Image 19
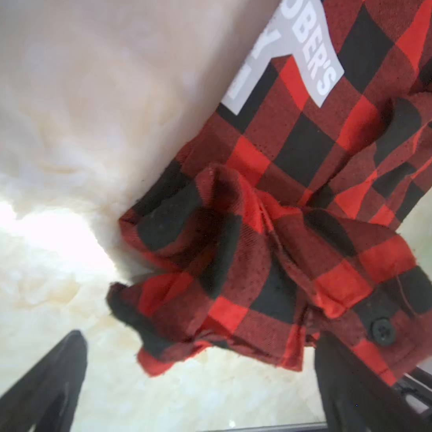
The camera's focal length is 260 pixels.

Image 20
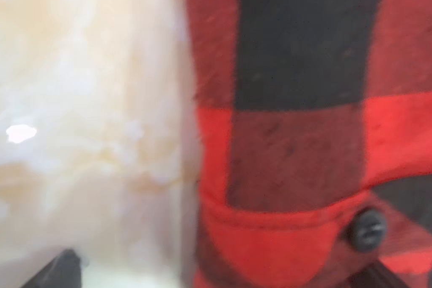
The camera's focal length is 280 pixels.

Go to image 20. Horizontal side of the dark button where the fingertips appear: left
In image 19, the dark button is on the right.
